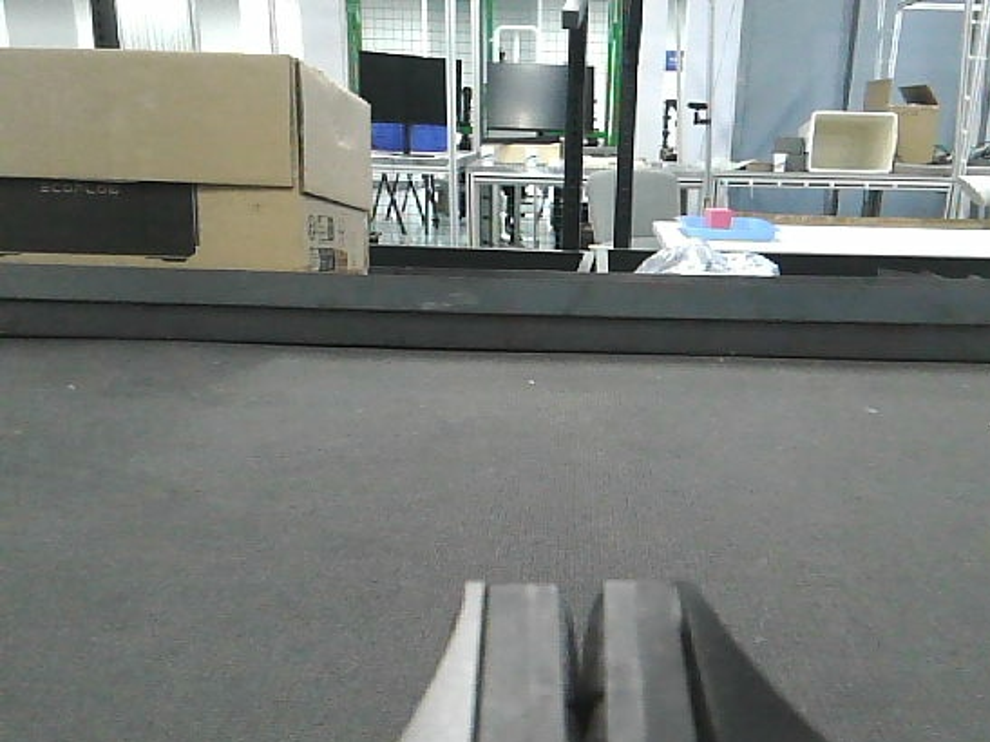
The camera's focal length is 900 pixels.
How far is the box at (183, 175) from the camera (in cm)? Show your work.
Physical span: about 21.2 cm
Opposite edges: (181, 267), (188, 53)
Span in pixels = sqrt((188 - 181)^2 + (267 - 53)^2) = 214 px
Distance = focal length * physical span / span in pixels = 900 * 21.2 / 214 = 89.2 cm
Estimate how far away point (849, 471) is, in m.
0.640
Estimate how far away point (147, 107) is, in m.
0.905
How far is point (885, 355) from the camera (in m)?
0.928
